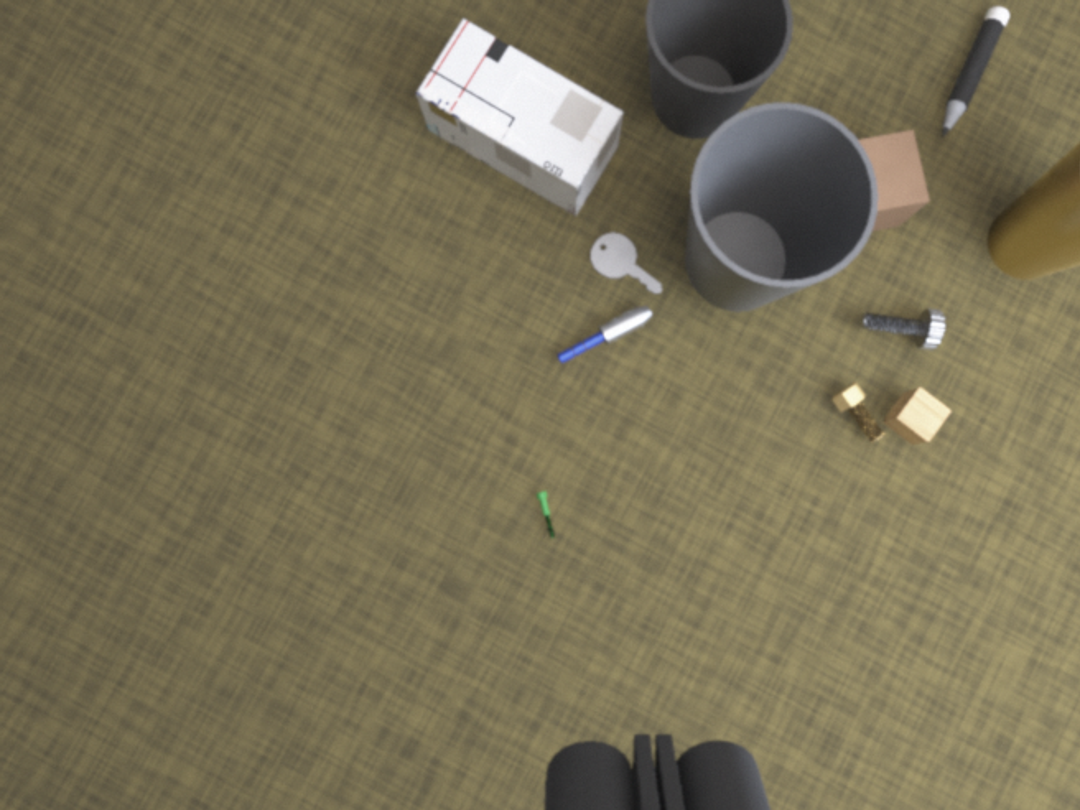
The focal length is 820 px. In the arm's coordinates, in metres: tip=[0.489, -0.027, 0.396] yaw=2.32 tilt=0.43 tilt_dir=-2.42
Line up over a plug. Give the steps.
Plug: pixel (609, 331)
Spot straight below the gripper: (580, 569)
Error right in the image ~ 0.017 m
Error up in the image ~ 0.139 m
Image right, in the arm's axes = (cos(yaw), sin(yaw)) = (cos(2.32), sin(2.32)) = (-0.681, 0.732)
Image up, in the arm's axes = (-sin(yaw), cos(yaw)) = (-0.732, -0.681)
Move = error right * image right + error up * image up = 0.017 * (-0.681, 0.732) + 0.139 * (-0.732, -0.681) = (-0.113, -0.082) m
Goal = tip + move = (0.489, -0.027) + (-0.113, -0.082) = (0.376, -0.109) m
Length of the move = sqrt((-0.113)**2 + (-0.082)**2) = 0.140 m
Already lined up (within 0.02 m)? 0.140 >= 0.02, so no
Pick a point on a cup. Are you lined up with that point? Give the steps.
Cup: pixel (776, 204)
Spot straight below the gripper: (580, 569)
Error right in the image ~ 0.112 m
Error up in the image ~ 0.211 m
Image right, in the arm's axes = (cos(yaw), sin(yaw)) = (cos(2.32), sin(2.32)) = (-0.681, 0.732)
Image up, in the arm's axes = (-sin(yaw), cos(yaw)) = (-0.732, -0.681)
Move = error right * image right + error up * image up = 0.112 * (-0.681, 0.732) + 0.211 * (-0.732, -0.681) = (-0.231, -0.062) m
Goal = tip + move = (0.489, -0.027) + (-0.231, -0.062) = (0.258, -0.089) m
Length of the move = sqrt((-0.231)**2 + (-0.062)**2) = 0.239 m
Lined up (within 0.02 m)? 0.239 >= 0.02, so no
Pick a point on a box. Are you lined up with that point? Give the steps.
Box: pixel (519, 117)
Spot straight below the gripper: (580, 569)
Error right in the image ~ -0.037 m
Error up in the image ~ 0.250 m
Image right, in the arm's axes = (cos(yaw), sin(yaw)) = (cos(2.32), sin(2.32)) = (-0.681, 0.732)
Image up, in the arm's axes = (-sin(yaw), cos(yaw)) = (-0.732, -0.681)
Move = error right * image right + error up * image up = -0.037 * (-0.681, 0.732) + 0.250 * (-0.732, -0.681) = (-0.158, -0.197) m
Goal = tip + move = (0.489, -0.027) + (-0.158, -0.197) = (0.331, -0.224) m
Length of the move = sqrt((-0.158)**2 + (-0.197)**2) = 0.253 m
Lined up (within 0.02 m)? 0.253 >= 0.02, so no
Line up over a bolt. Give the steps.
Bolt: pixel (545, 512)
Spot straight below the gripper: (580, 569)
Error right in the image ~ -0.020 m
Error up in the image ~ 0.033 m
Image right, in the arm's axes = (cos(yaw), sin(yaw)) = (cos(2.32), sin(2.32)) = (-0.681, 0.732)
Image up, in the arm's axes = (-sin(yaw), cos(yaw)) = (-0.732, -0.681)
Move = error right * image right + error up * image up = -0.020 * (-0.681, 0.732) + 0.033 * (-0.732, -0.681) = (-0.011, -0.037) m
Goal = tip + move = (0.489, -0.027) + (-0.011, -0.037) = (0.478, -0.064) m
Length of the move = sqrt((-0.011)**2 + (-0.037)**2) = 0.039 m
Already lined up (within 0.02 m)? 0.039 >= 0.02, so no
